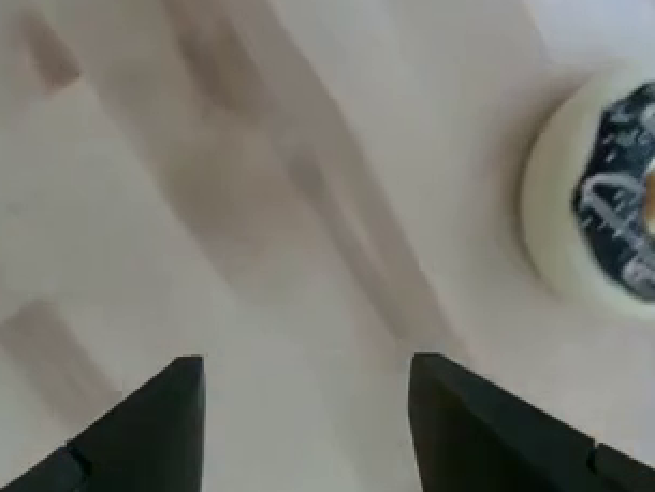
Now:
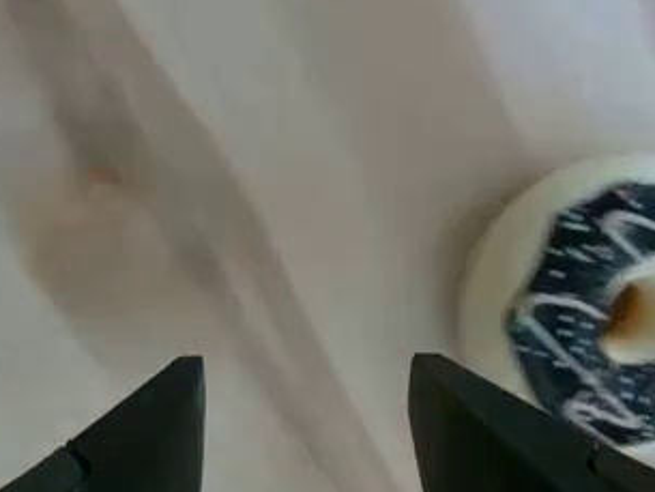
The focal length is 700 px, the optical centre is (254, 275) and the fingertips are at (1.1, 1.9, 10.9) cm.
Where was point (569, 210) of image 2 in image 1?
[612, 105]
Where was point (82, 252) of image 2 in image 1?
[207, 172]
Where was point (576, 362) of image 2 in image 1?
[629, 229]
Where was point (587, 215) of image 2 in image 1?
[626, 109]
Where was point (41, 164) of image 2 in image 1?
[170, 95]
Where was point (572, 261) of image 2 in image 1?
[617, 147]
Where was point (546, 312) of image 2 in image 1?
[604, 189]
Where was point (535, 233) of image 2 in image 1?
[587, 125]
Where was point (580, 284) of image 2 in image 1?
[627, 165]
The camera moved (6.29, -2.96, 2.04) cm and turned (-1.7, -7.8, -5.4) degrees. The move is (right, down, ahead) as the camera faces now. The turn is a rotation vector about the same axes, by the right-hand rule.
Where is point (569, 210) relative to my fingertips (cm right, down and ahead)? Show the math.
In image 1: (612, 105)
Lens distortion: small
Corrected for the turn = (612, 105) rotated by (1.7, 7.8, 5.4) degrees = (763, 110)
Parallax in x = 763 - 569 = 194 px
Pixels from centre = 763 - 254 = 509 px
Depth = (focal length * move right - pixels from centre * move ahead) / parallax = (700 * 6.29 - 509 * 2.04) / 194 = (4403 - 1038.36) / 194 = 3364.64 / 194 = 17.3 cm
Right of the camera = (x - centre x) * depth / focal length = (569 - 254) * 17.3 / 700 = 7.8 cm
Down from the camera = (y - centre y) * depth / focal length = (210 - 275) * 17.3 / 700 = -1.6 cm
Offset = (right, down, depth) - fingertips = (7.8, -1.6, 17.3) - (1.1, 1.9, 10.9) = (6.7, -3.5, 6.4) cm
Between the fingers? no
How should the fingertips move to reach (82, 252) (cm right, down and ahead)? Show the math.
In image 1: (207, 172)
Lens distortion: small
Corrected for the turn = (207, 172) rotated by (1.7, 7.8, 5.4) degrees = (313, 151)
Parallax in x = 313 - 82 = 231 px
Pixels from centre = 313 - 254 = 59 px
Depth = (focal length * move right - pixels from centre * move ahead) / parallax = (700 * 6.29 - 59 * 2.04) / 231 = (4403 - 120.36) / 231 = 4282.64 / 231 = 18.5 cm
Right of the camera = (x - centre x) * depth / focal length = (82 - 254) * 18.5 / 700 = -4.5 cm
Down from the camera = (y - centre y) * depth / focal length = (252 - 275) * 18.5 / 700 = -0.6 cm
Offset = (right, down, depth) - fingertips = (-4.5, -0.6, 18.5) - (1.1, 1.9, 10.9) = (-5.6, -2.5, 7.6) cm
Between the fingers? no
